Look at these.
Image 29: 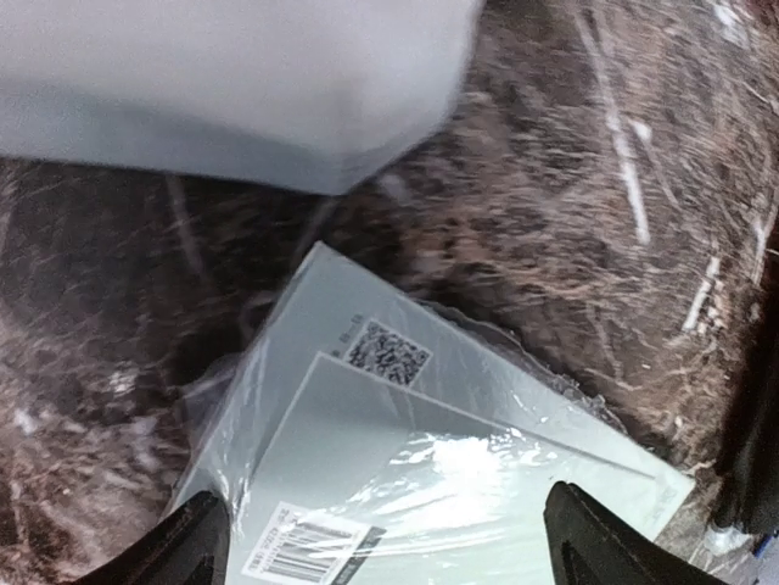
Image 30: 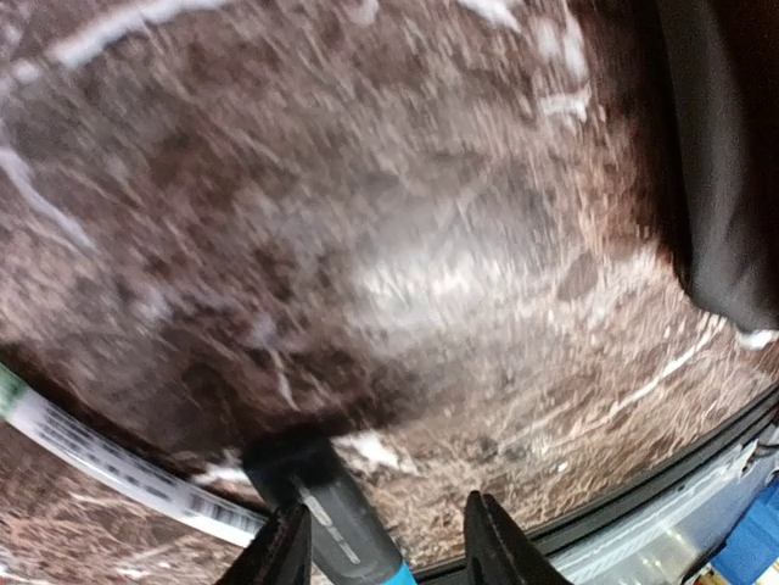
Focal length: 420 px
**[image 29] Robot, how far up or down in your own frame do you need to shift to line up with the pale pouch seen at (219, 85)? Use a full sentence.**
Measured in the wrist cam image, the pale pouch seen at (219, 85)'s vertical distance from the end effector's aim line is 94 millimetres up.

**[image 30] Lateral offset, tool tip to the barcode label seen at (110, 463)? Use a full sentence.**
For the fingers to line up with the barcode label seen at (110, 463), the hand should shift 71 millimetres to the left.

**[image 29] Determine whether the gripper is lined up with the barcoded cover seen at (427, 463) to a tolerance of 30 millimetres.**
Yes.

